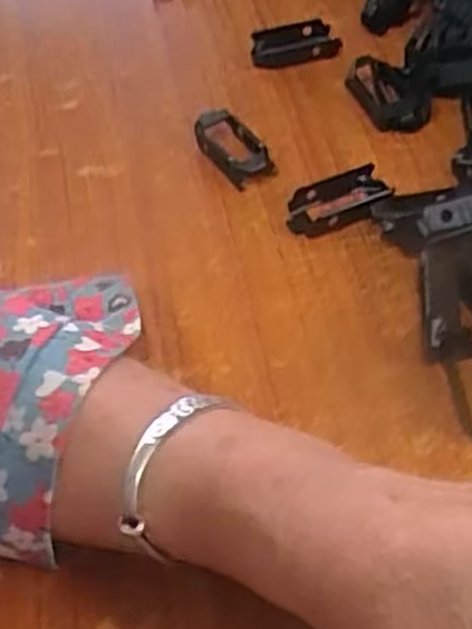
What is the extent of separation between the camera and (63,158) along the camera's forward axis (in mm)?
426

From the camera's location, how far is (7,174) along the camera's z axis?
1.397 ft

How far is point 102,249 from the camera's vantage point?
15.02 inches

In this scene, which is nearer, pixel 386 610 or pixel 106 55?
pixel 386 610

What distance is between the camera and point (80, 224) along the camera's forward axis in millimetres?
398

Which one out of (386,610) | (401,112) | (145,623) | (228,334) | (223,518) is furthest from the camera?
(401,112)

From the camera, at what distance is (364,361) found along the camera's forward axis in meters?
0.339

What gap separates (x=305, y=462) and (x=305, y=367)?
0.106 m

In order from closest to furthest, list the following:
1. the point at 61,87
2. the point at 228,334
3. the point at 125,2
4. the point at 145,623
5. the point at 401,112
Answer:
the point at 145,623 → the point at 228,334 → the point at 401,112 → the point at 61,87 → the point at 125,2

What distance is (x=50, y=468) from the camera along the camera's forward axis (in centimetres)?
25.1

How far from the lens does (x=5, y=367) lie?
26.5 centimetres

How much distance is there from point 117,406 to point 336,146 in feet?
0.722

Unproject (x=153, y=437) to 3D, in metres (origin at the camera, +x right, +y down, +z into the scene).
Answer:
(-0.024, 0.036, 0.246)

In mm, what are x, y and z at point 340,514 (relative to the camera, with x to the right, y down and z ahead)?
(28, 53, 220)

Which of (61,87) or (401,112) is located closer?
(401,112)

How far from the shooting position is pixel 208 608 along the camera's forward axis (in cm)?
27.6

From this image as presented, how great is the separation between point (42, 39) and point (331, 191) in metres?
0.228

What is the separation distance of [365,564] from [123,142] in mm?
281

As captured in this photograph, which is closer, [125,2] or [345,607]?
[345,607]

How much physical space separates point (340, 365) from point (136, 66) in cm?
22.6

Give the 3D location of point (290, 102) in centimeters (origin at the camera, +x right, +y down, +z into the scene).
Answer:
(3.0, -11.5, 45.1)

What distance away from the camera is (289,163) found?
1.364 feet

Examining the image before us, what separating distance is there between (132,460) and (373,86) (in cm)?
27.2
